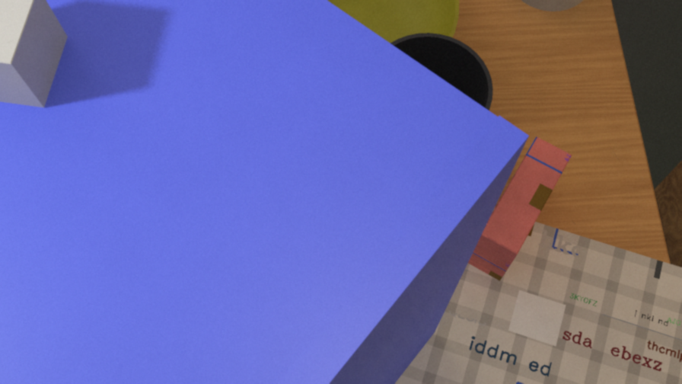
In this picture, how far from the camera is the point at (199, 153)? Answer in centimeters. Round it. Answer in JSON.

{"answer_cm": 28}

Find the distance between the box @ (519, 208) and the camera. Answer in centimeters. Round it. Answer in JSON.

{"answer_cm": 54}

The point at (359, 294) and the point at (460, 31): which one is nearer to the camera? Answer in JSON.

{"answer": "point at (359, 294)"}

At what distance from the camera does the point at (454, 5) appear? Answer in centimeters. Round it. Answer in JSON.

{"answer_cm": 65}

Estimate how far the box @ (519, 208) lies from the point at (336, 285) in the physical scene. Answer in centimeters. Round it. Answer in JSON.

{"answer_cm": 31}

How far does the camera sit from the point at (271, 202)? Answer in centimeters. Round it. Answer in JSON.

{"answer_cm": 27}

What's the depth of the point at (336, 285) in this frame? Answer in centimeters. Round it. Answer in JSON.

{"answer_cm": 26}

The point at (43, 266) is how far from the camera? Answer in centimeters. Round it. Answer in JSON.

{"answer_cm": 26}

